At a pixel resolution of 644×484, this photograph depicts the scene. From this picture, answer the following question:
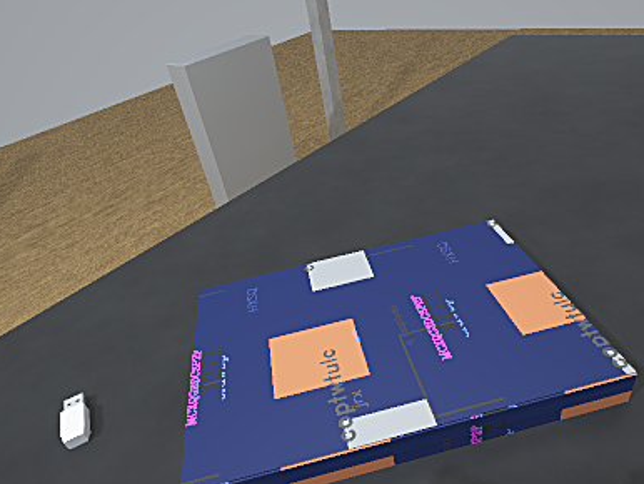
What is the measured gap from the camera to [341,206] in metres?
0.483

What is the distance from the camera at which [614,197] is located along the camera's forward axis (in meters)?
0.410

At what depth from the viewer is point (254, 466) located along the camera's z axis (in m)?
0.233

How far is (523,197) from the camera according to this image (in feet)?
1.430

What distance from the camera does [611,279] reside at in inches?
12.87

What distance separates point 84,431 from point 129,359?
0.065 meters

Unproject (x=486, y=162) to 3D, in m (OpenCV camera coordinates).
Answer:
(0.182, -0.088, 0.507)

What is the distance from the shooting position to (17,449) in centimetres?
29.9

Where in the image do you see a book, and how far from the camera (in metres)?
(381, 364), 0.271 metres

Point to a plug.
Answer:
(75, 421)

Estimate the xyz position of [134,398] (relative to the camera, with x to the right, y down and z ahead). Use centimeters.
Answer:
(-12.7, 10.6, 31.7)

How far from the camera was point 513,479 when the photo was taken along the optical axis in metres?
0.226

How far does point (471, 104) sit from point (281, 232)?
374 mm

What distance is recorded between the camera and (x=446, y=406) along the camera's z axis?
0.240 meters

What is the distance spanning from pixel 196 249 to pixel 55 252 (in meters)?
2.147

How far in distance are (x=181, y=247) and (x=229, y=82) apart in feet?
3.928
